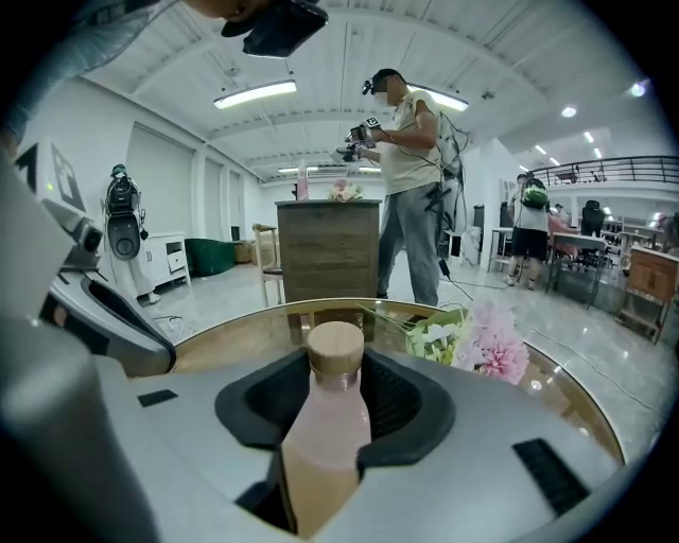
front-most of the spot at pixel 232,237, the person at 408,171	the person at 408,171
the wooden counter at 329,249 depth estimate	0.72 m
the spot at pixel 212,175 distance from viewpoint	2.93 m
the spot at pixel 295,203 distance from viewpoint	0.66 m
